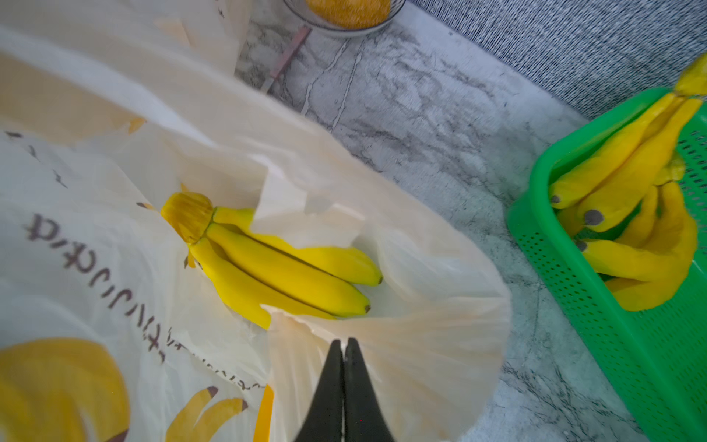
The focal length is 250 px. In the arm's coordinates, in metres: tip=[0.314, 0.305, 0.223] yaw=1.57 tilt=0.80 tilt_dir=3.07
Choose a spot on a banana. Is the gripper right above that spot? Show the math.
Banana: at (317, 289)
Spot straight below the gripper: (333, 322)
Error right in the picture ≈ -0.016 m
Error up in the picture ≈ 0.029 m
Picture right, in the arm's axes = (cos(yaw), sin(yaw)) = (cos(1.57), sin(1.57)) = (0.001, 1.000)
Picture up, in the arm's axes = (-sin(yaw), cos(yaw)) = (-1.000, 0.001)
Move = error right × picture right + error up × picture up = -0.016 × (0.001, 1.000) + 0.029 × (-1.000, 0.001) = (-0.029, -0.016) m
Target = tip + move = (0.314, 0.305) + (-0.029, -0.016) = (0.285, 0.289) m
Length of the move = √((-0.029)² + (-0.016)²) = 0.033 m
Lined up (within 0.02 m)? 0.033 ≥ 0.02, so no
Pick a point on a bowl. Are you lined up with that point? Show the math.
Bowl: at (342, 31)
Spot straight below the gripper: (333, 322)
Error right in the picture ≈ 0.005 m
Error up in the picture ≈ 0.393 m
Picture right, in the arm's axes = (cos(yaw), sin(yaw)) = (cos(1.57), sin(1.57)) = (0.001, 1.000)
Picture up, in the arm's axes = (-sin(yaw), cos(yaw)) = (-1.000, 0.001)
Move = error right × picture right + error up × picture up = 0.005 × (0.001, 1.000) + 0.393 × (-1.000, 0.001) = (-0.393, 0.005) m
Target = tip + move = (0.314, 0.305) + (-0.393, 0.005) = (-0.079, 0.310) m
Length of the move = √((-0.393)² + 0.005²) = 0.393 m
Lined up (within 0.02 m)? 0.393 ≥ 0.02, so no
